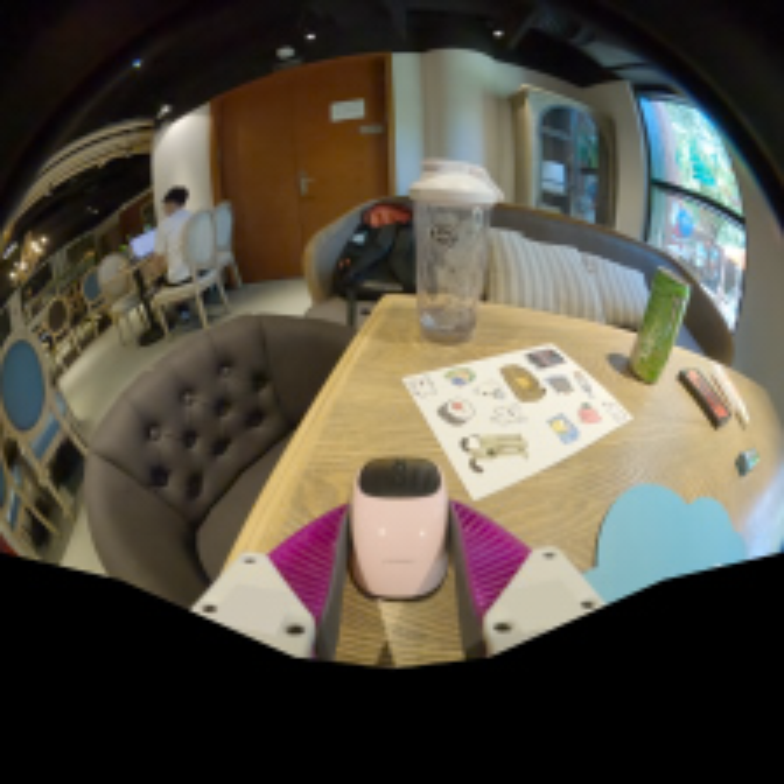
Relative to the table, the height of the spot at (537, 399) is 0.000 metres.
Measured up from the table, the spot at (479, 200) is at 0.176 metres.
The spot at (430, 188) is 0.186 metres above the table.
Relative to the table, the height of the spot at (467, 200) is 0.175 metres.
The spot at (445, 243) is 0.127 metres above the table.
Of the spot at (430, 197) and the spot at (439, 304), the spot at (439, 304) is lower.
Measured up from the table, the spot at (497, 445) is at 0.000 metres.
